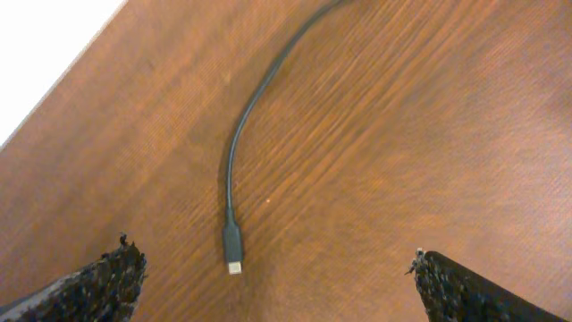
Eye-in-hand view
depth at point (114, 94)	0.251 m.
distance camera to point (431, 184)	0.168 m.
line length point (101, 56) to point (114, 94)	0.045 m.
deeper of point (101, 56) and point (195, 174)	Point (101, 56).
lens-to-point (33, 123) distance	0.273 m.
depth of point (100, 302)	0.073 m.
